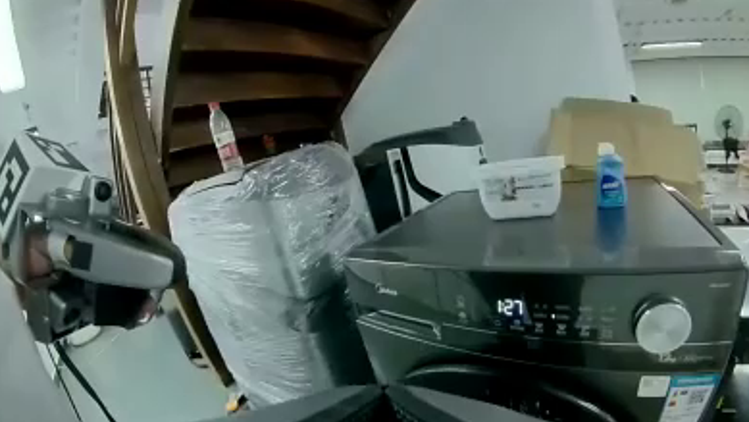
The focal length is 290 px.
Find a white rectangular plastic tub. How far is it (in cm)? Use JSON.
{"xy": [515, 189], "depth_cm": 48.6}
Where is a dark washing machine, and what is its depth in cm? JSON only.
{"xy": [592, 318], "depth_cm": 29.2}
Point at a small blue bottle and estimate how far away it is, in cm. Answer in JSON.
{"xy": [613, 193], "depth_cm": 43.5}
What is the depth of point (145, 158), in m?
1.118
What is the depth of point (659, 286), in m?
0.243
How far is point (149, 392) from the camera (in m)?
1.428
